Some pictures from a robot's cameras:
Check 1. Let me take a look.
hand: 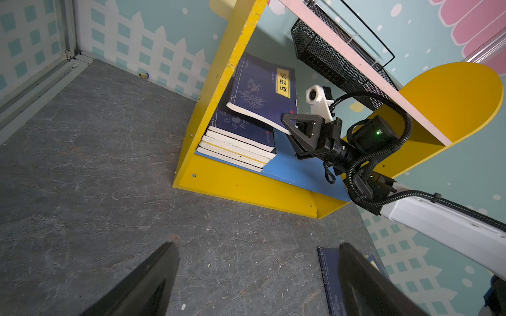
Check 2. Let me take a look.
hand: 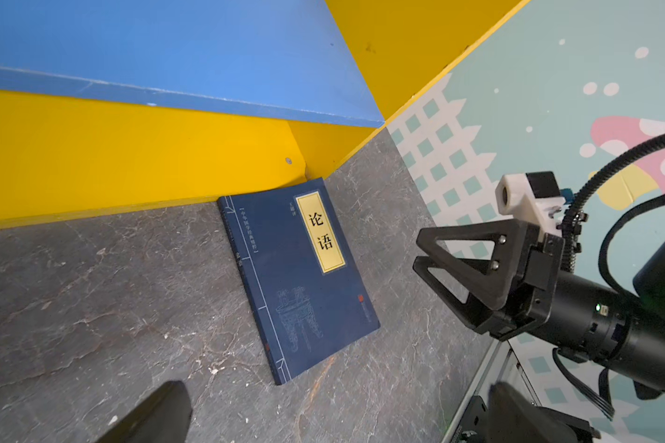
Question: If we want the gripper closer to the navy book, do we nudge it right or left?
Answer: left

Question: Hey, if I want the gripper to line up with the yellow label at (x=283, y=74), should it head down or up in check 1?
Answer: up

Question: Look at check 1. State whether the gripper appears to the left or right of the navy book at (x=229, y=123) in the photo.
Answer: right

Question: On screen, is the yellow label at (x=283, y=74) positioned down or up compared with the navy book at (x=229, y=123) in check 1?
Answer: up

